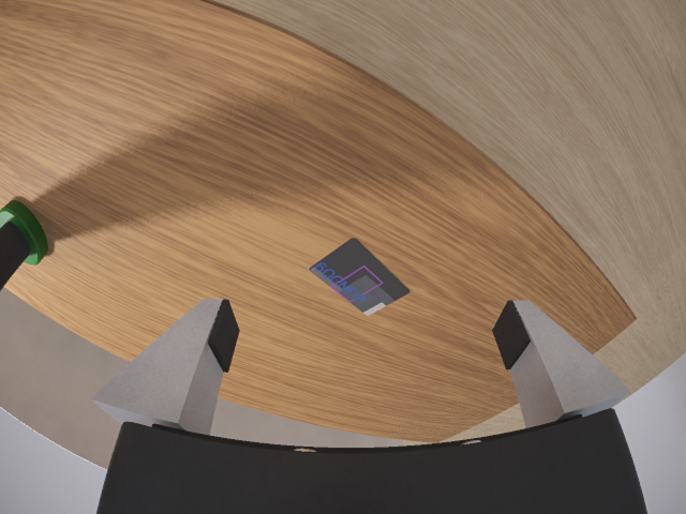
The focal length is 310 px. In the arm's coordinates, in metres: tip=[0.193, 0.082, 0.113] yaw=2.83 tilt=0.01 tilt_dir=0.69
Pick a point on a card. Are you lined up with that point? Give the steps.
Card: at (359, 277)
Where the gripper would land: (359, 160)
Offset right in the picture ~ 0.005 m
Offset up in the picture ~ -0.112 m
Picture right, in the arm's axes = (cos(yaw), sin(yaw)) = (cos(2.83), sin(2.83)) = (-0.952, 0.307)
Picture up, in the arm's axes = (-sin(yaw), cos(yaw)) = (-0.307, -0.952)
Move = offset right * picture right + offset up * picture up = 0.005 * (-0.952, 0.307) + (-0.112) * (-0.307, -0.952) = (0.030, 0.108) m
Goal = tip + move = (0.193, 0.082) + (0.030, 0.108) = (0.223, 0.190) m
Distance to move = sqrt(0.030**2 + 0.108**2) = 0.112 m
Lined up (within 0.02 m)? 0.112 >= 0.02, so no
